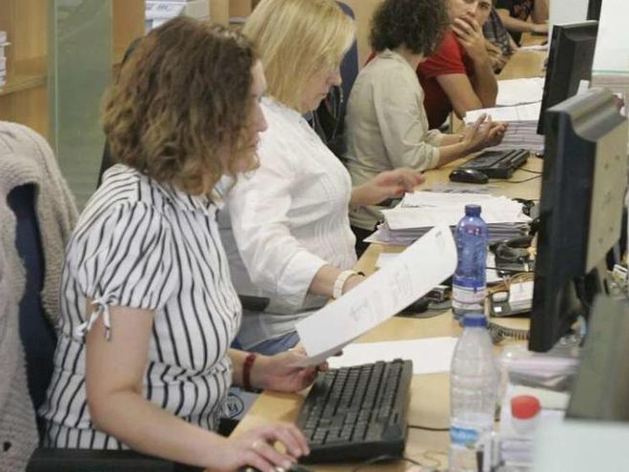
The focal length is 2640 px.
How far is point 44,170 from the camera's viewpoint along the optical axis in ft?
13.4

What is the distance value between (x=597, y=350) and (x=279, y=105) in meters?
3.38

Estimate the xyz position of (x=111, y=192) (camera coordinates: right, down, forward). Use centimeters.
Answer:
(-30, -7, 395)

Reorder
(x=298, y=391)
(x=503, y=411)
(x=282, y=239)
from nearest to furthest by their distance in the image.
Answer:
(x=503, y=411), (x=298, y=391), (x=282, y=239)

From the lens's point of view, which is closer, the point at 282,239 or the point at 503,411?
the point at 503,411

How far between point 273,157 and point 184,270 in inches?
67.6

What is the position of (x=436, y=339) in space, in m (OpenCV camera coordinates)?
(0.22, 0.19, 4.84)

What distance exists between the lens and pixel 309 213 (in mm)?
5828

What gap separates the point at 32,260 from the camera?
13.0 ft

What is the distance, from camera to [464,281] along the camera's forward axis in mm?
5129

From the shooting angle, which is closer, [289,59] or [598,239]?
[598,239]

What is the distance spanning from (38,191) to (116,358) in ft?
1.35

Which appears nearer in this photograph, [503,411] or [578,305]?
[503,411]

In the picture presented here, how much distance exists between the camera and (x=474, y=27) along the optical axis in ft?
36.6

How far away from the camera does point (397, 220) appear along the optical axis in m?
6.50

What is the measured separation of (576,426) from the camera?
1.68 m

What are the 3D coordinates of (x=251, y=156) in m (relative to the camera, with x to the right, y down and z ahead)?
(-0.10, -0.12, 4.10)

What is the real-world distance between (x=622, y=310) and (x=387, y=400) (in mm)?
1263

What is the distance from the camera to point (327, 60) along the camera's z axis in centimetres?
584

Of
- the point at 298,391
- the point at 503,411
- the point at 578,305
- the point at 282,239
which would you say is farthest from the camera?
the point at 282,239

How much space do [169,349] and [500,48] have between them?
1091cm

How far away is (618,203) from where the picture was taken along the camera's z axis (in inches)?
143

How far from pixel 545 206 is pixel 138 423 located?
0.70 m
